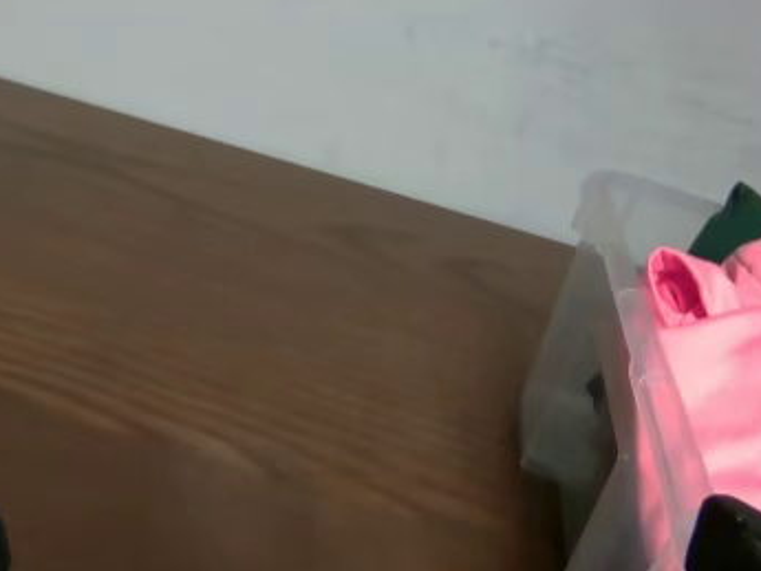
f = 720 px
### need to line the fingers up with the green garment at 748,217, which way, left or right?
right

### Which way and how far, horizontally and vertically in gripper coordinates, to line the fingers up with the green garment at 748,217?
19.6 centimeters to the right and 4.6 centimeters down

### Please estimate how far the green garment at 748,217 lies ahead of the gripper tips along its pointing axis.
24.2 centimeters

